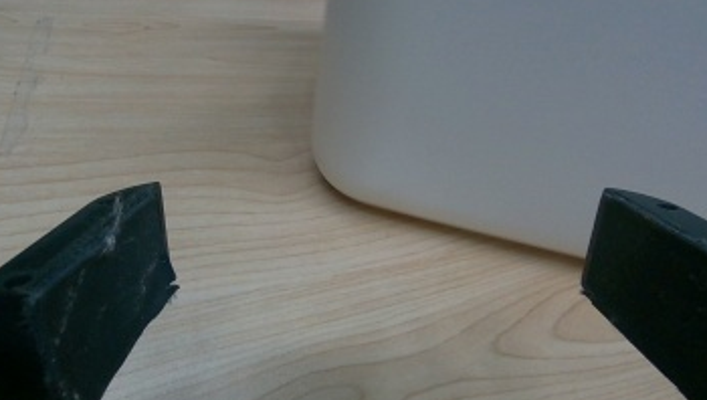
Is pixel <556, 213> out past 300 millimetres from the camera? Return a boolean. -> false
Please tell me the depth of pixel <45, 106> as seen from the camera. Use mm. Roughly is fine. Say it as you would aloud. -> two hundred sixteen millimetres
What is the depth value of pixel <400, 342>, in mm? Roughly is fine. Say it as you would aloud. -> one hundred fifty-nine millimetres
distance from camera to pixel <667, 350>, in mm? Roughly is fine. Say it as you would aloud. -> seventy-six millimetres
